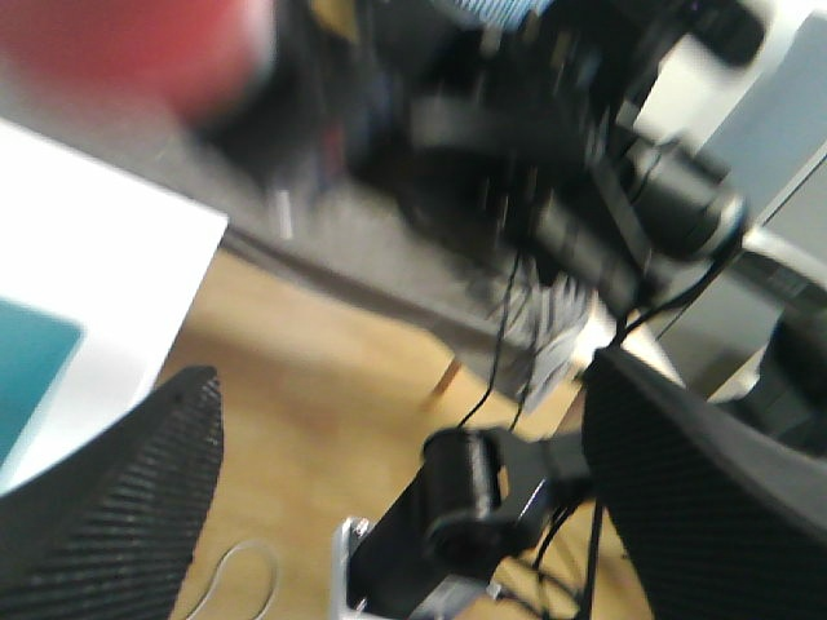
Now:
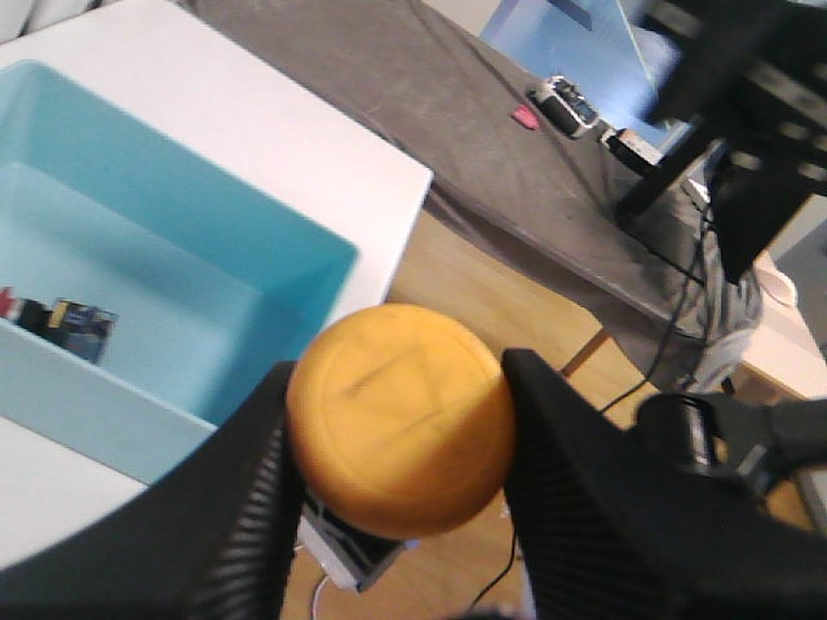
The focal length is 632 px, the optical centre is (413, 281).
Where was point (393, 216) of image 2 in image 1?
[173, 273]
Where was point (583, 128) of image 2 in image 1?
hidden
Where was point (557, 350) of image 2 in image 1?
[429, 368]
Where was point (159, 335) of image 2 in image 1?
out of view
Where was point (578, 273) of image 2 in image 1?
[401, 300]
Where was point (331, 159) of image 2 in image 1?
[93, 220]
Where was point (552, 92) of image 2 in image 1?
hidden
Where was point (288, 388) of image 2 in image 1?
moved
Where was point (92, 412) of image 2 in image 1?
out of view
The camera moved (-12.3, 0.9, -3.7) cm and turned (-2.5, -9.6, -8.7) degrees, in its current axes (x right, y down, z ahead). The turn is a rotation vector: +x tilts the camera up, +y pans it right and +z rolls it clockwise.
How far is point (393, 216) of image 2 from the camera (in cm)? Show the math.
In image 1: (173, 273)
Lens distortion: small
Corrected for the turn = (173, 273) rotated by (2.5, 9.6, 8.7) degrees = (293, 220)
Disparity in x = 293 - 393 = -100 px
Pixels from centre = 293 - 413 = -120 px
Depth = (focal length × move right - pixels from centre × move ahead) / disparity = (632 × (-12.3) - (-120) × (-3.7)) / (-100) = (-7773.6 - 444) / (-100) = -8217.6 / (-100) = 82.2 cm
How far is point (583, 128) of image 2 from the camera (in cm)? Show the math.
In image 1: hidden, so can't triangulate
Depth by eye ≈ 138.6 cm
